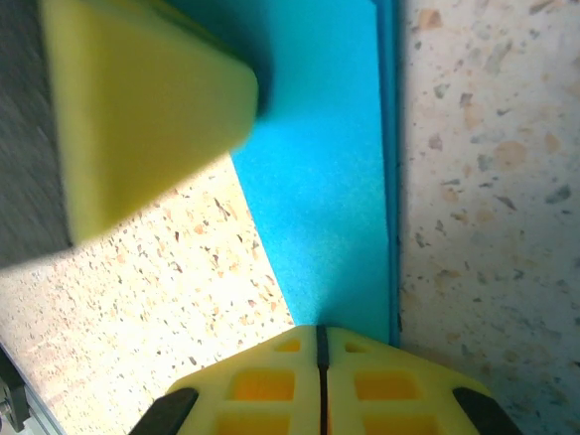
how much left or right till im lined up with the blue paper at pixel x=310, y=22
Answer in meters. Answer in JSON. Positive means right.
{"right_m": -0.003}
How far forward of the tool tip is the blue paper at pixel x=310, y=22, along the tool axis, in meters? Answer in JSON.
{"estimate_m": 0.008}
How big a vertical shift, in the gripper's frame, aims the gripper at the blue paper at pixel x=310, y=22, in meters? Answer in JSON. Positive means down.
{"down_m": -0.070}
